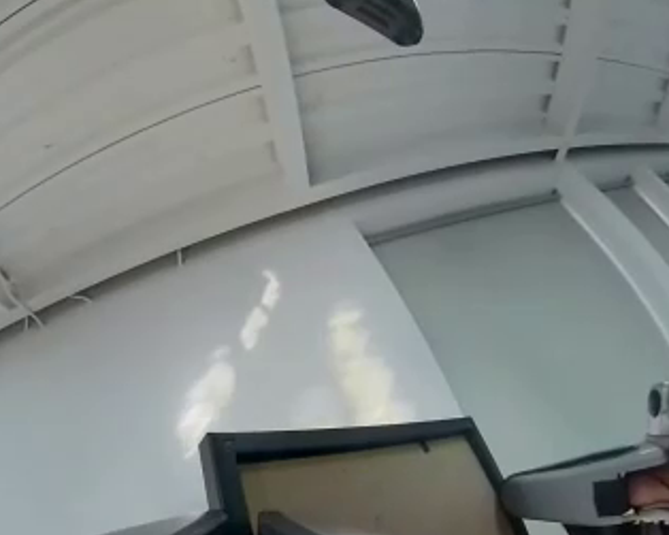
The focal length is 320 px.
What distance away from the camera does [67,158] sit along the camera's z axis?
127.0 cm

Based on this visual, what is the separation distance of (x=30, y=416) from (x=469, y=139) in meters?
3.146

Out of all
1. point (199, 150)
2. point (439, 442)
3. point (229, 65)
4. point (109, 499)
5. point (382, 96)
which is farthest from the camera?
point (382, 96)

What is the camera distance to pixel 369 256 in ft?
5.723

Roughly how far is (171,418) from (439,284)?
151.2cm

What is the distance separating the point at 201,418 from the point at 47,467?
0.889 metres

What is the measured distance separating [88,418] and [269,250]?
4.371 ft

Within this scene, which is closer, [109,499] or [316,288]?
[109,499]

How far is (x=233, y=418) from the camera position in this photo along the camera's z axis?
1157 millimetres

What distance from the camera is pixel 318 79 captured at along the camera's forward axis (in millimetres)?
1618

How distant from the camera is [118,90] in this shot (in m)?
1.225

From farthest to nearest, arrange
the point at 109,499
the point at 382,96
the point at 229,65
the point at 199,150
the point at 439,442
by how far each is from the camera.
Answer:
1. the point at 382,96
2. the point at 199,150
3. the point at 229,65
4. the point at 109,499
5. the point at 439,442

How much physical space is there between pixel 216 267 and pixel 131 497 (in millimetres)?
1276

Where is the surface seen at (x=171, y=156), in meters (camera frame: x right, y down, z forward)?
(-0.800, -0.617, 1.551)

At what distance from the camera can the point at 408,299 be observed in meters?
1.724

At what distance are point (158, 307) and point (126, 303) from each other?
0.248 metres

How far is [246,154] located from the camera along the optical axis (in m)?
1.734

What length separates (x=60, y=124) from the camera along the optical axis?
3.816ft

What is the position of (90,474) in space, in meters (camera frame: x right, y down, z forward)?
(-1.047, 0.887, 0.936)

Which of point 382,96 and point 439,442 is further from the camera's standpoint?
point 382,96

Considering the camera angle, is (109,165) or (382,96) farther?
(382,96)

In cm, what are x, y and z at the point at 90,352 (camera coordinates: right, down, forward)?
(-132.2, 41.6, 138.0)

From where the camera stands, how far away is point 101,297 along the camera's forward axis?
1.655 metres
